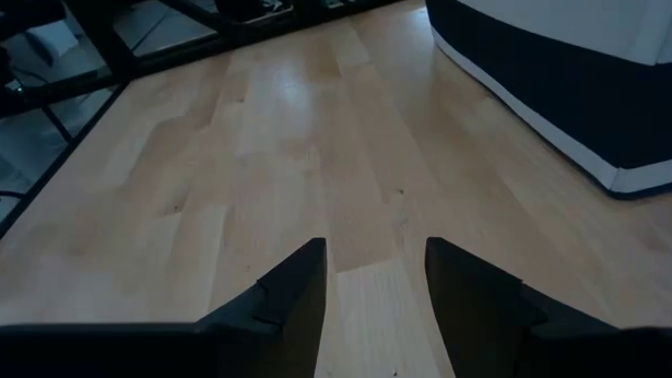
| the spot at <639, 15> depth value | 6.0 inches |
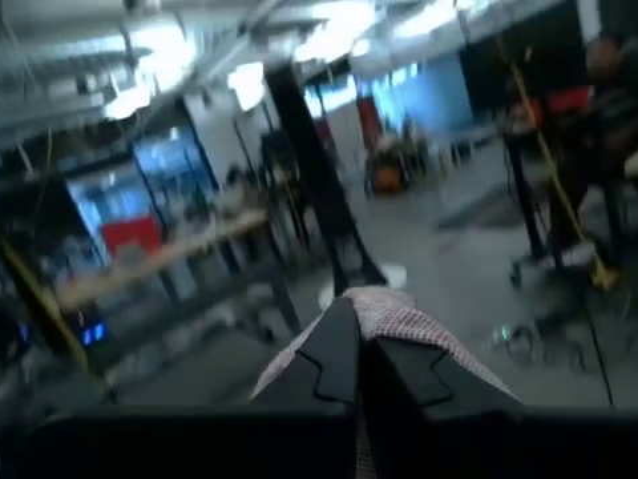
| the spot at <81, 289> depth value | 80.3 inches |
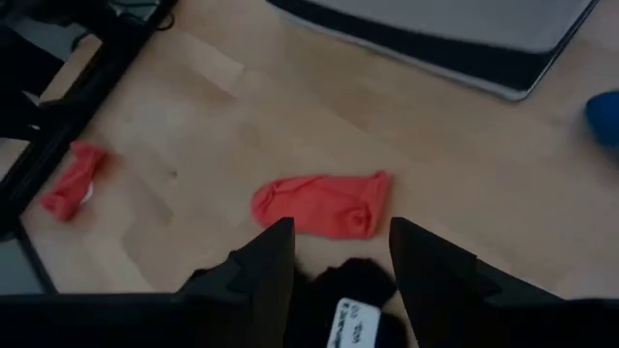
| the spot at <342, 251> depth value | 12.5 inches |
